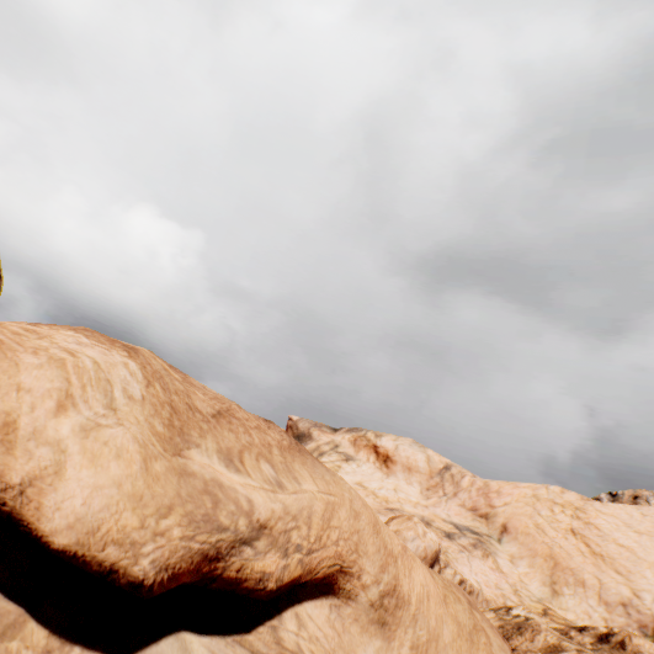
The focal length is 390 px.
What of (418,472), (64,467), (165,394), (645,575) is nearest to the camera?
(64,467)

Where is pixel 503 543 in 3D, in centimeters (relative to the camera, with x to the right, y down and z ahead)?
(998, 1248, 2206)

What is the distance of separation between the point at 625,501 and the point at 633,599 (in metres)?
66.0

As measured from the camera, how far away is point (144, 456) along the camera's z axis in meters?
5.04

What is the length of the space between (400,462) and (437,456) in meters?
3.17

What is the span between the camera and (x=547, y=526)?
21.6 m

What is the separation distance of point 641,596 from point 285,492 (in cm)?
1927

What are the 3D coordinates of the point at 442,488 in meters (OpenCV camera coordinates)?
(8.45, 12.04, 28.58)

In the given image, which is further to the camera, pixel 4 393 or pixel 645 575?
pixel 645 575

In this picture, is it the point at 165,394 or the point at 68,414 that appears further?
the point at 165,394

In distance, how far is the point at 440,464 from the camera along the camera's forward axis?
3010cm

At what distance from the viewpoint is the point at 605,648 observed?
1021 cm

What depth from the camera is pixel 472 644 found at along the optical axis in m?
8.34

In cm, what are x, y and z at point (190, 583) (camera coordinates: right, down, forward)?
(-179, 338, 495)

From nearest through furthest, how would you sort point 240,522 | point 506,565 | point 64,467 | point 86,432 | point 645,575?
point 64,467
point 86,432
point 240,522
point 645,575
point 506,565

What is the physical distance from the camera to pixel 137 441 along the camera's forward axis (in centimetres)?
507

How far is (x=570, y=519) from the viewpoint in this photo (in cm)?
2178

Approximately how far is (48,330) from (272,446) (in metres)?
4.36

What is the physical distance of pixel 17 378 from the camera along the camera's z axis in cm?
476

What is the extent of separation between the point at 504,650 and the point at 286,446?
7.02 m

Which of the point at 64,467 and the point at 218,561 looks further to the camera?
the point at 218,561

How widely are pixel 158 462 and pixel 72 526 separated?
1174 millimetres

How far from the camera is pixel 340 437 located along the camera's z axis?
33.8m
